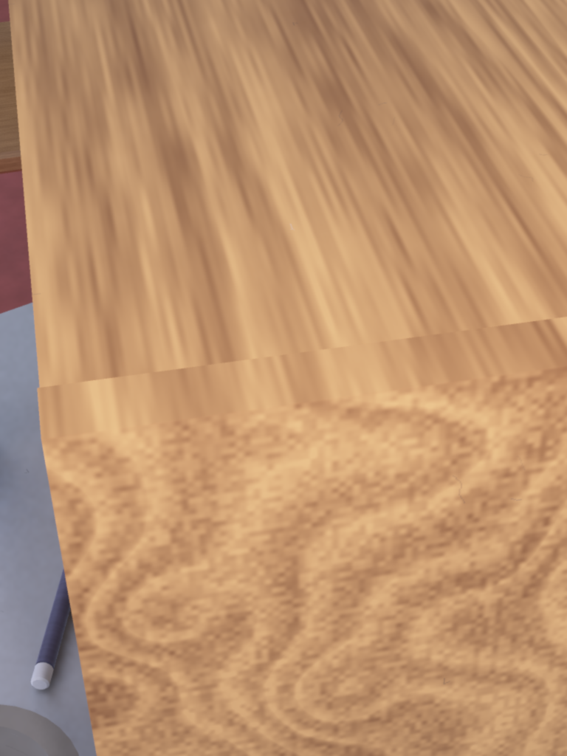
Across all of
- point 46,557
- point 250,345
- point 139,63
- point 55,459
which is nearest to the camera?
point 55,459

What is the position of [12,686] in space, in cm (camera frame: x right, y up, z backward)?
(-13.5, -15.4, -68.1)

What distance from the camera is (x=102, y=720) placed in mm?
343

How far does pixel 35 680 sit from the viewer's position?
67.4 centimetres

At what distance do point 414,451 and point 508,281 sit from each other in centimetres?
5.1

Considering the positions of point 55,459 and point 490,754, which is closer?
point 55,459

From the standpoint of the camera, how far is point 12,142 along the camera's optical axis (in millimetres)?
1747

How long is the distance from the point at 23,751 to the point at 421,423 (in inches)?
15.92

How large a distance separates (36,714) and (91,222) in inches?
13.83

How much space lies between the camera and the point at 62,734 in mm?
628

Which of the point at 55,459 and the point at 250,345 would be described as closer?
the point at 55,459

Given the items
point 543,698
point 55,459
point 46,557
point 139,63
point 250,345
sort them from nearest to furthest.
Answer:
1. point 55,459
2. point 250,345
3. point 543,698
4. point 139,63
5. point 46,557

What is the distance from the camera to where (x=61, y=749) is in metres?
0.62

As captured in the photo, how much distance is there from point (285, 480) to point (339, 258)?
63 millimetres

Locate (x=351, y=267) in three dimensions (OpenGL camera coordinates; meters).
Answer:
(0.017, 0.027, -0.335)

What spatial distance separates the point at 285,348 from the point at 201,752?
118 mm

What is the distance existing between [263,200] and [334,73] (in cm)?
7.8

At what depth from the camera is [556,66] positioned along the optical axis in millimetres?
420

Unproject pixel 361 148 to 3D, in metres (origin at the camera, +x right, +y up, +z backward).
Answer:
(0.022, 0.064, -0.382)

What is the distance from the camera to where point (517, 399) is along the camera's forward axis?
0.999 ft

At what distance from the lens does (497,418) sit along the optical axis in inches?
12.08

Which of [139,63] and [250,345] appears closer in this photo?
[250,345]

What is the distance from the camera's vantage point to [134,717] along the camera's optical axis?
0.34 meters
